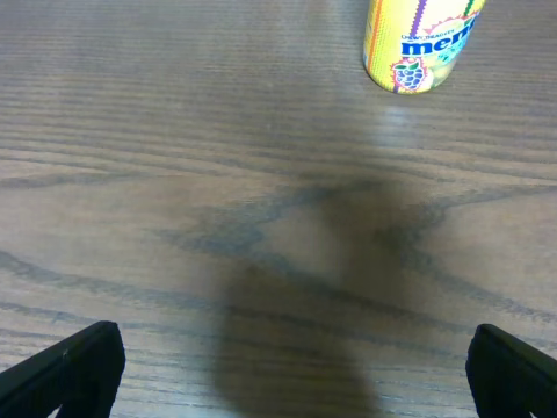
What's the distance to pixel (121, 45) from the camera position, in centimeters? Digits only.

26.5

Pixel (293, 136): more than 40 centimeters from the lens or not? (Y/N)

N

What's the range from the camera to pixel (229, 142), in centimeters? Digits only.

23.0

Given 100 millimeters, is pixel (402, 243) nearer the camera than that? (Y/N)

N

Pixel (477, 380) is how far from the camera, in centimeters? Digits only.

8.7

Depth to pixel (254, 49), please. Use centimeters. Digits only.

25.3

